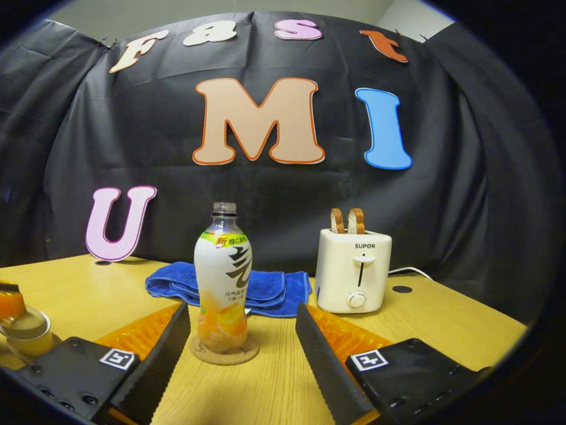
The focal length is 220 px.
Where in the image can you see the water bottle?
(223,276)

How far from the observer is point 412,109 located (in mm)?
563

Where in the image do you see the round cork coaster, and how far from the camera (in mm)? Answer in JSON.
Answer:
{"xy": [226, 358], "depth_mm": 201}

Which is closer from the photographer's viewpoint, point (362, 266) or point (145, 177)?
point (362, 266)

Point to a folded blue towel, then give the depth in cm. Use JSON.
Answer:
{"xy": [181, 280], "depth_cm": 37.3}

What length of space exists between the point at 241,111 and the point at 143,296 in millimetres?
622

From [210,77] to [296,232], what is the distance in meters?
0.666

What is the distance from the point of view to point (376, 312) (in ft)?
1.120

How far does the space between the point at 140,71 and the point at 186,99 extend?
1.127ft

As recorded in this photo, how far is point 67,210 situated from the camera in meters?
0.531

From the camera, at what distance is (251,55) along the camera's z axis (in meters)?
0.571

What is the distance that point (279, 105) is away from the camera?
577mm

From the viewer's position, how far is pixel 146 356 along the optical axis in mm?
62

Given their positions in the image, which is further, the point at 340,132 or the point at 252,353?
the point at 340,132

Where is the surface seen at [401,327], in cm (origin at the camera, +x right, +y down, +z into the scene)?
(21.0, 21.3, 27.2)

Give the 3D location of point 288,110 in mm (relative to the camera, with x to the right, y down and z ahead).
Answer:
(26, -344, 578)

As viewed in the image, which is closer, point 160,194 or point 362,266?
point 362,266

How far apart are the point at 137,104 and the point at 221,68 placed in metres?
0.363

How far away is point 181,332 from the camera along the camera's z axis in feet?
0.350

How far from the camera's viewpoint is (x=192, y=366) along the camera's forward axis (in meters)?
0.175
